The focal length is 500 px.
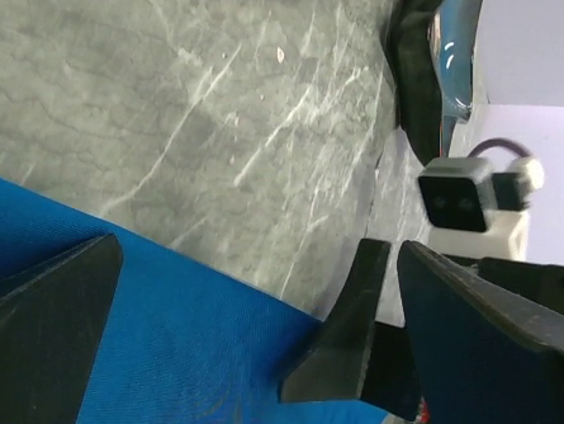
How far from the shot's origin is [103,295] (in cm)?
14.1

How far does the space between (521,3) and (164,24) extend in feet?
1.965

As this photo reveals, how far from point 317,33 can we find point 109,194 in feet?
0.521

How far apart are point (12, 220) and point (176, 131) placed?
6.9 centimetres

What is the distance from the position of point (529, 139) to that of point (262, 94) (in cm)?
85.8

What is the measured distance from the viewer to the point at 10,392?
3.67 inches

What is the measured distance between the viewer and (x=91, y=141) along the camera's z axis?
0.142 m

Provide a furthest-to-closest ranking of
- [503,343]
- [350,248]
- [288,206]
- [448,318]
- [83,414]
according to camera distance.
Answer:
1. [350,248]
2. [288,206]
3. [83,414]
4. [448,318]
5. [503,343]

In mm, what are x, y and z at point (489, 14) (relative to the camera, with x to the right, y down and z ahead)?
(278, -264, 654)

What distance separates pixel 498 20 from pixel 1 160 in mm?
699

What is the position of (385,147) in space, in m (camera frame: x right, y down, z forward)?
(0.083, -0.051, 0.396)

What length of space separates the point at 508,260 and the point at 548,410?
227 mm

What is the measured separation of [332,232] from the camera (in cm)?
32.1

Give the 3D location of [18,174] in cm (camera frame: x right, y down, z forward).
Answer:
(-6.7, -0.9, 12.4)

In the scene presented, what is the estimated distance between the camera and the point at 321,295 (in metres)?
0.318

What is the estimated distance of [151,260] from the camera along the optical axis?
0.558 feet

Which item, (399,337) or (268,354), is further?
(399,337)

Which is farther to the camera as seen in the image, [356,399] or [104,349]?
[356,399]

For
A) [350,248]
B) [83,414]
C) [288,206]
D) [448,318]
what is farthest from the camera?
[350,248]

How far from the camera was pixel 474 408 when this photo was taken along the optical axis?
9.3 cm

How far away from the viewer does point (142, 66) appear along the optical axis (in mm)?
155

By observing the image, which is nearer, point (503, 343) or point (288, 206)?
point (503, 343)

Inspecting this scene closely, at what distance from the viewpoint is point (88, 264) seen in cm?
12.8
